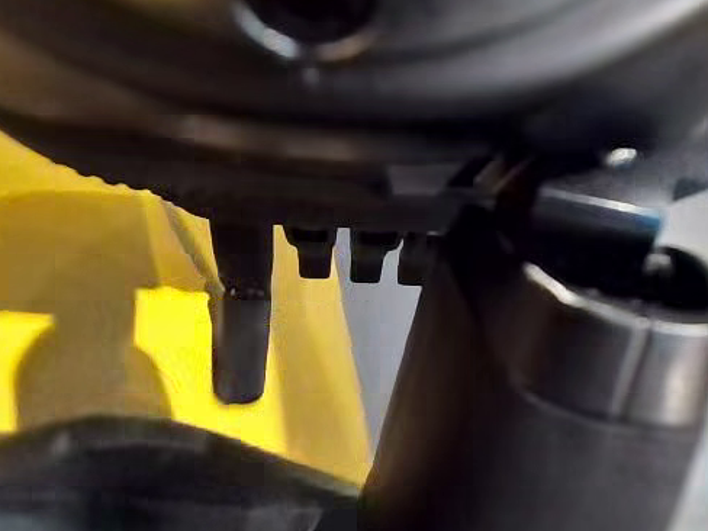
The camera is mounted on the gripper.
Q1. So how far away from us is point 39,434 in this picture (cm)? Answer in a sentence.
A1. From the viewpoint of this photo, point 39,434 is 6.9 cm away.

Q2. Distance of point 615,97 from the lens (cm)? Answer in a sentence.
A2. The z-distance from the camera to point 615,97 is 4.8 cm.

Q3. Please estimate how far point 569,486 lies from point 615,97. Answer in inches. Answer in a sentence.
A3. The distance from point 569,486 to point 615,97 is 1.6 in.

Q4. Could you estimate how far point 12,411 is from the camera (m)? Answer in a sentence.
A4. Relative to the camera, point 12,411 sits at a depth of 0.075 m.

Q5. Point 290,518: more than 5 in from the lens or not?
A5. No

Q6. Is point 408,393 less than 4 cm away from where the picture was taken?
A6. No

